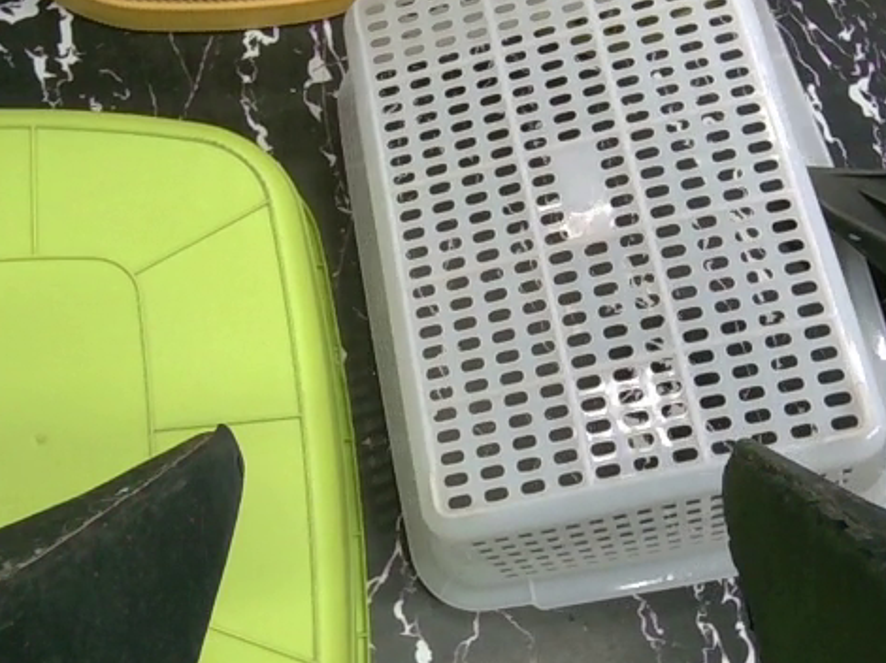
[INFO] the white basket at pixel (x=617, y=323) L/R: right
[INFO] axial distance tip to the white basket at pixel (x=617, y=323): 15.1 centimeters
